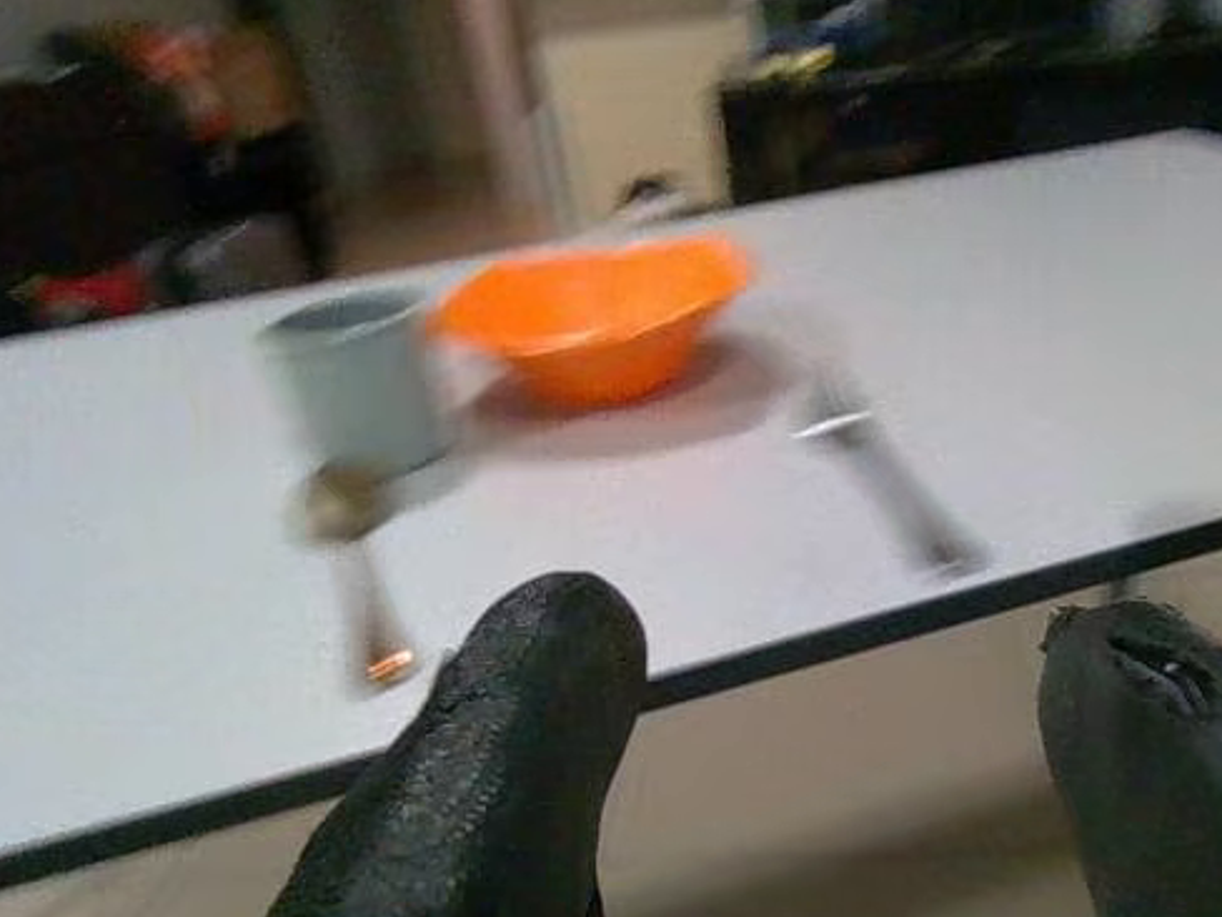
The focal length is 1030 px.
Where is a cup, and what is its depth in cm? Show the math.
Position in the image: (349, 354)
Opposite edges: (290, 402), (425, 373)
Apparent size = sqrt((425 - 290)**2 + (402 - 373)**2) = 138 px
Real size ~ 6.3 cm
Distance = focal length * real size / apparent size = 1030 * 6.3 / 138 = 47.0 cm
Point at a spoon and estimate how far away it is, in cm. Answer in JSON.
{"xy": [341, 502], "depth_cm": 46.6}
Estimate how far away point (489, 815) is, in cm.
6.4
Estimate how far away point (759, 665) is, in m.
0.35
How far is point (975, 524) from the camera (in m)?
0.40
